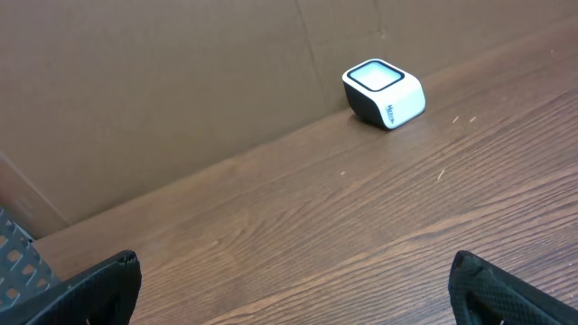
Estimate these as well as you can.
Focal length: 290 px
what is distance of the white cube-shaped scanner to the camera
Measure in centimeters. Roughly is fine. 47 cm
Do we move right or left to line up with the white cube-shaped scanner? Right
